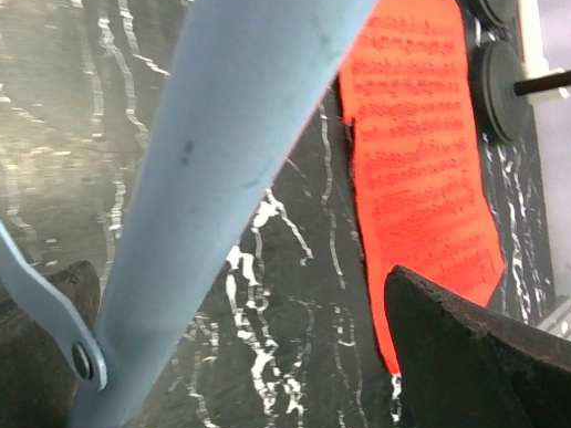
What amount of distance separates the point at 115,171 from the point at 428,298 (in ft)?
0.495

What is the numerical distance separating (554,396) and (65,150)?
189 mm

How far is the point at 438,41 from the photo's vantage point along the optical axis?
17.71 inches

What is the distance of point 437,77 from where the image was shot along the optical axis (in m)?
0.444

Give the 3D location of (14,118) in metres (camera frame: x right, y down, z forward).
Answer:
(-0.108, -0.038, 0.182)

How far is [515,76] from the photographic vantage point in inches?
20.92

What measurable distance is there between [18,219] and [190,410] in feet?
0.404

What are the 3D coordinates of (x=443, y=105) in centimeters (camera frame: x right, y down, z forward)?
(14.3, -9.9, 44.8)

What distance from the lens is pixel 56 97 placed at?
0.194 metres

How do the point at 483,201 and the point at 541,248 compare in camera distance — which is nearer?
the point at 483,201

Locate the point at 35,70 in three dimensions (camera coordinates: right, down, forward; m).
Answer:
(-0.103, -0.059, 0.189)

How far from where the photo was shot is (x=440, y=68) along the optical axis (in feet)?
1.478

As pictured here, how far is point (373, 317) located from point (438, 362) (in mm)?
242

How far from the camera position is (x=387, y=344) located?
361mm

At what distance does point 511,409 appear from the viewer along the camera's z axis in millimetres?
82

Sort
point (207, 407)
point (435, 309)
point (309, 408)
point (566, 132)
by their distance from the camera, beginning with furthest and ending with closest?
1. point (566, 132)
2. point (309, 408)
3. point (207, 407)
4. point (435, 309)

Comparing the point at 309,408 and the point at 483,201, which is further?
the point at 483,201

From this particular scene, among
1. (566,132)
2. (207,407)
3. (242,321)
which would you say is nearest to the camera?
(207,407)

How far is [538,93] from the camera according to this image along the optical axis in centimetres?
56.5

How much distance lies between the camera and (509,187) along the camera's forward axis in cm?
55.6

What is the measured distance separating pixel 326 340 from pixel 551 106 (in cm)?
53.2

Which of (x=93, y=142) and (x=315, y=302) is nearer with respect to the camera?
(x=93, y=142)

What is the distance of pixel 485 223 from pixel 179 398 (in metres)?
0.374
